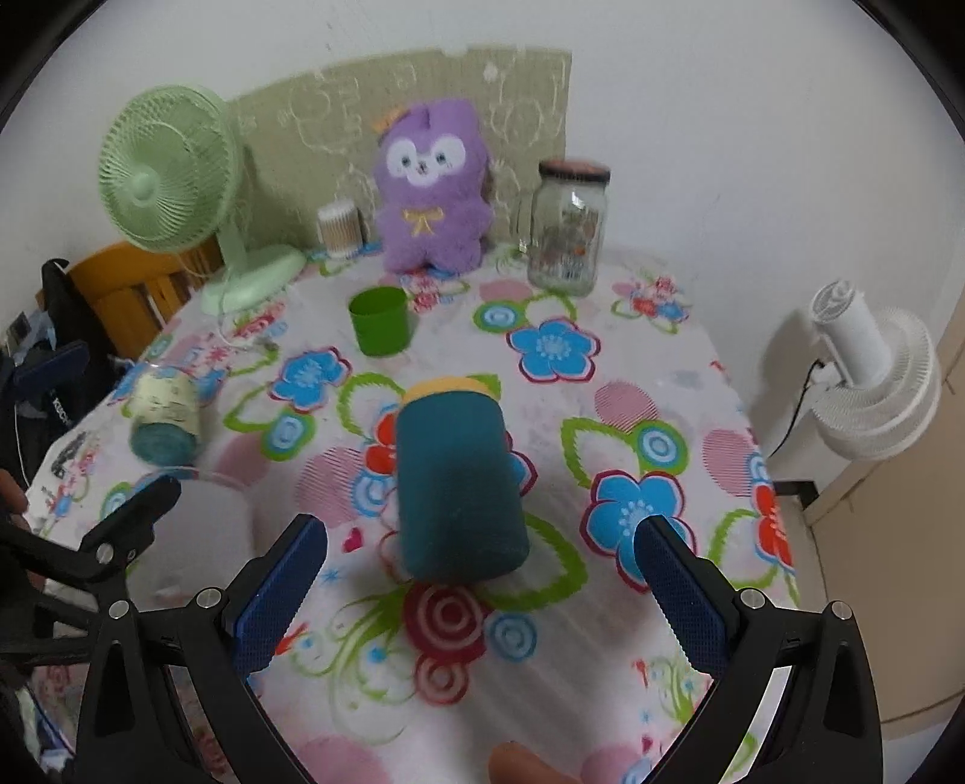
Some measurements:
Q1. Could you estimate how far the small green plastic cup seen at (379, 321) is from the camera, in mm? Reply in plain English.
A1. The small green plastic cup seen at (379, 321) sits 290 mm from the camera.

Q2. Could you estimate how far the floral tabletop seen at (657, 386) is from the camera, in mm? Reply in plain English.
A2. The floral tabletop seen at (657, 386) sits 291 mm from the camera.

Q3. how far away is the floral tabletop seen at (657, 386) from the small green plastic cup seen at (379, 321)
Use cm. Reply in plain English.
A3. The straight-line distance between the small green plastic cup seen at (379, 321) and the floral tabletop seen at (657, 386) is 23.9 cm.

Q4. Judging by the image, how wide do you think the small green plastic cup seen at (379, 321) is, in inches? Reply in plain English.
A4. The real-world width of the small green plastic cup seen at (379, 321) is close to 1.9 in.

